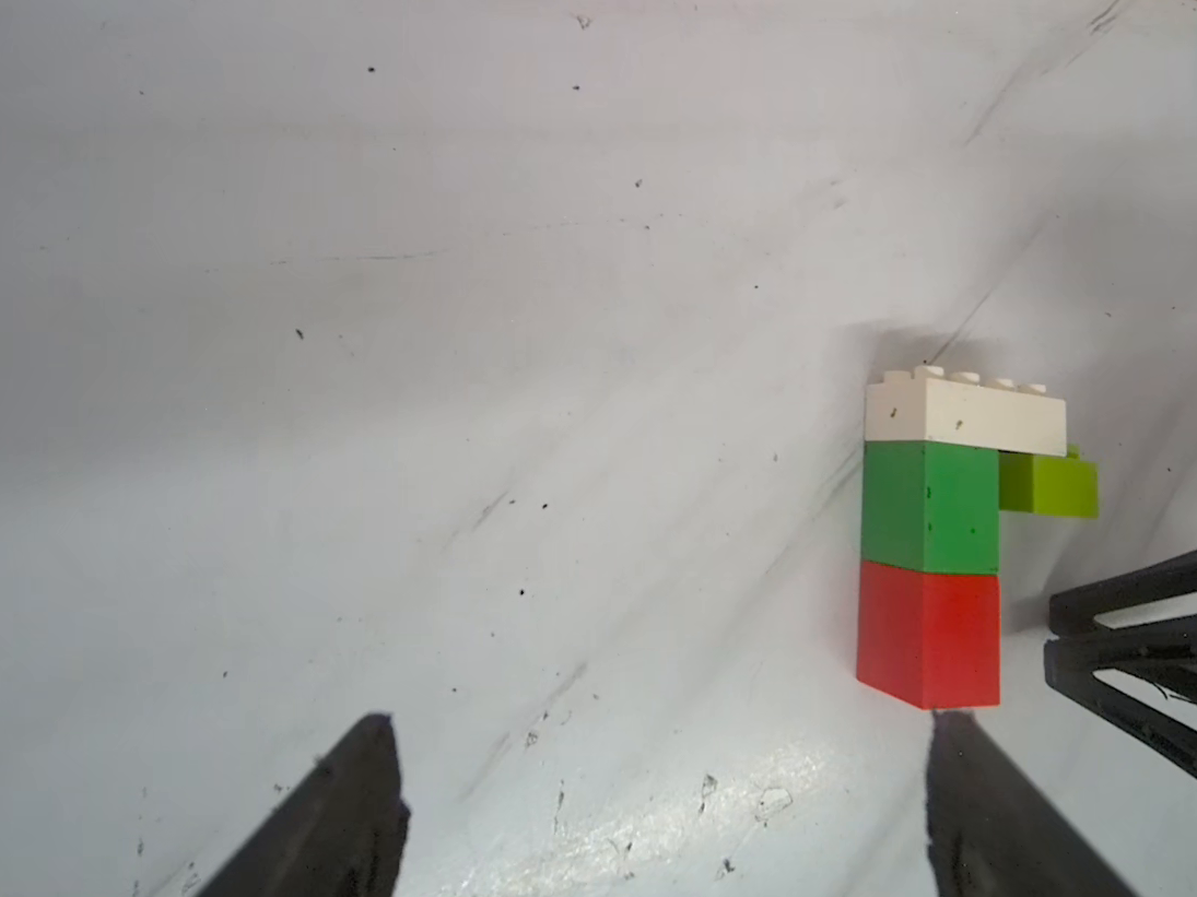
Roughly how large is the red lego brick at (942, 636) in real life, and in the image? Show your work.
True size ≈ 4.3 cm
Edges: (859, 633), (1000, 639)
Size in the image = √((1000 − 859)² + (639 − 633)²) = 141 px
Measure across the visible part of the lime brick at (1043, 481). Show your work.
True size ≈ 3.5 cm
Edges: (999, 481), (1096, 481)
Size in the image = 1096 − 999 = 97 px
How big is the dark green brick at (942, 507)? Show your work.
True size ≈ 4.2 cm
Edges: (862, 506), (998, 508)
Size in the image = √((998 − 862)² + (508 − 506)²) = 136 px
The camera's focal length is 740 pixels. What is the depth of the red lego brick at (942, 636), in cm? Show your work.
Distance from the camera = focal length × true size / size in the image = 740 × 4.3 / 141 = 22.6 cm
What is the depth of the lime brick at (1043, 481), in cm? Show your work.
Distance from the camera = focal length × true size / size in the image = 740 × 3.5 / 97 = 26.7 cm
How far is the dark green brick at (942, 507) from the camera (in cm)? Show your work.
Distance from the camera = focal length × true size / size in the image = 740 × 4.2 / 136 = 22.9 cm
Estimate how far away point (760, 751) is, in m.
0.232
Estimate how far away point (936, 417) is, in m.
0.235
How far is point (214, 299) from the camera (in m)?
0.188
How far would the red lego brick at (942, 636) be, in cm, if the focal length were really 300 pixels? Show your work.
Distance from the camera = focal length × true size / size in the image = 300 × 4.3 / 141 = 9.1 cm
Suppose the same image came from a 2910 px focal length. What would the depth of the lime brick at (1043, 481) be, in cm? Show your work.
Distance from the camera = focal length × true size / size in the image = 2910 × 3.5 / 97 = 105.0 cm
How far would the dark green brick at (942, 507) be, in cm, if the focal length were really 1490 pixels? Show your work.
Distance from the camera = focal length × true size / size in the image = 1490 × 4.2 / 136 = 46.0 cm
